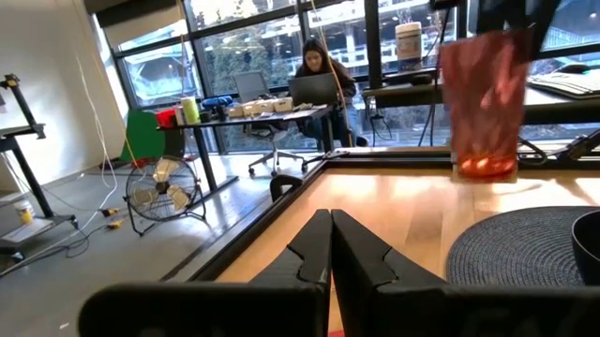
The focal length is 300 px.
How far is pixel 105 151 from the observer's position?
4503mm

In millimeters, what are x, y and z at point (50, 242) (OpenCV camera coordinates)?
(-2191, 621, 2598)

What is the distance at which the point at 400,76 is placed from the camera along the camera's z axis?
1061mm

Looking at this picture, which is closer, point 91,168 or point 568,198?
point 568,198

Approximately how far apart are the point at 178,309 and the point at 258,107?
2545 mm

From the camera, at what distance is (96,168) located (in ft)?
14.598

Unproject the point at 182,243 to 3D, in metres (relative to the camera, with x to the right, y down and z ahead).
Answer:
(-0.888, 0.535, 2.227)

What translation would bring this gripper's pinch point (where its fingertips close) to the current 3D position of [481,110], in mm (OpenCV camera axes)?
(184, -85, 218)

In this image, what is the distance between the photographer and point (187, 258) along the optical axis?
6.633 feet

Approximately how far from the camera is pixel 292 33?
134.96 inches

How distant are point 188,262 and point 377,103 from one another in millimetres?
1602

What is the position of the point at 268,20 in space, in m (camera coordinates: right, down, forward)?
(-0.395, -1.746, 3.476)

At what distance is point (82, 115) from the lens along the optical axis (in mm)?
4237

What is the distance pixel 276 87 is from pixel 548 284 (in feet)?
11.824

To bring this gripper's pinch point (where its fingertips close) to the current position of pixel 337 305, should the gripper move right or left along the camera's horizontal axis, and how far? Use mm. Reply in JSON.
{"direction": "right", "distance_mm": 31}

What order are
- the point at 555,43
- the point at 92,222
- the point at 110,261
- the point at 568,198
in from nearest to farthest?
the point at 568,198 < the point at 110,261 < the point at 555,43 < the point at 92,222

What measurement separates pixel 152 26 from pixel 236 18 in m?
1.247

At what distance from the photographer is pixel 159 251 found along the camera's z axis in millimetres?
2166

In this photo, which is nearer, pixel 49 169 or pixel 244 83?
pixel 244 83

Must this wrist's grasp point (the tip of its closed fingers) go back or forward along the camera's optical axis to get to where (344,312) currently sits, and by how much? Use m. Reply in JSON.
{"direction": "back", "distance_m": 0.026}

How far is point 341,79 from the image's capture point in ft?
8.262

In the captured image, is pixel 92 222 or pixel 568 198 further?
pixel 92 222

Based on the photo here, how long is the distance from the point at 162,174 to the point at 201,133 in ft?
1.705

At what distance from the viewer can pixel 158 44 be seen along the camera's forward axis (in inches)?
162.76

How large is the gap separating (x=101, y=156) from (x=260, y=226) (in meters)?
4.905

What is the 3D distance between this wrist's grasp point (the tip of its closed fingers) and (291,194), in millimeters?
551

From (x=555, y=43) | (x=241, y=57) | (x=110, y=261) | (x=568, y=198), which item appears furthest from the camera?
(x=241, y=57)
